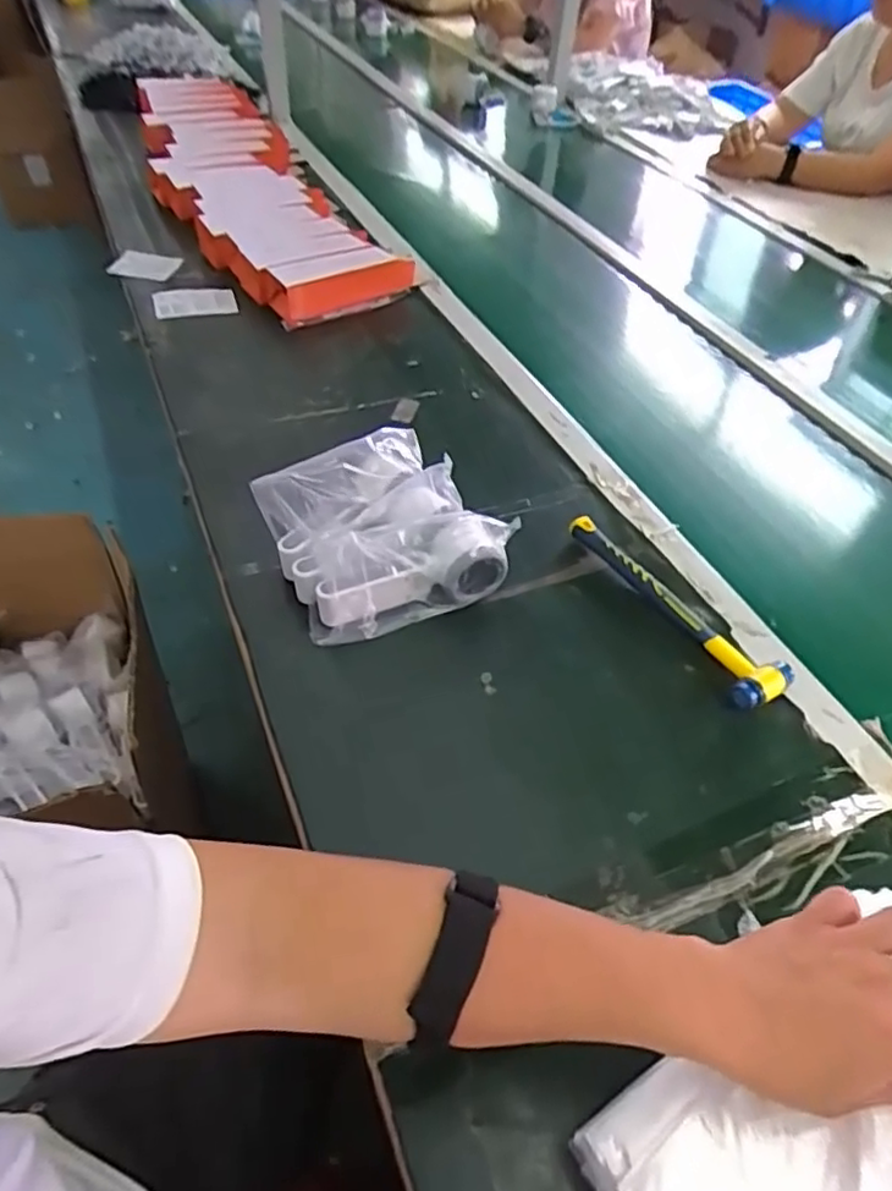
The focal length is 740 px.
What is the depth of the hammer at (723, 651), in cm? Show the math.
Edge pixels: (569, 526), (788, 689)
True size parallel to the image plane ≈ 25.1 cm
Apparent size = √((788 − 569)² + (689 − 526)²) = 273 px
Distance from the camera = focal length × true size ÷ apparent size = 740 × 25.1 ÷ 273 = 68.0 cm
